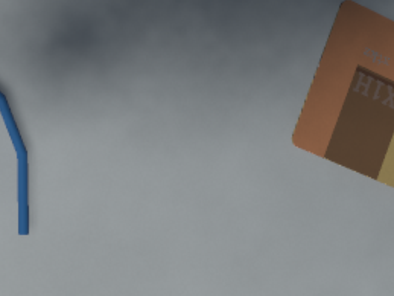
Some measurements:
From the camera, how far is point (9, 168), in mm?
221 mm
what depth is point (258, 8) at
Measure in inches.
9.8 in
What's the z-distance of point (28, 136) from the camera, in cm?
22.3 cm
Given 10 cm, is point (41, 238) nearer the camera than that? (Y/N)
N
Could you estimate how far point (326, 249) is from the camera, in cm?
26.5 cm
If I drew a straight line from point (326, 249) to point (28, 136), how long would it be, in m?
0.113 m
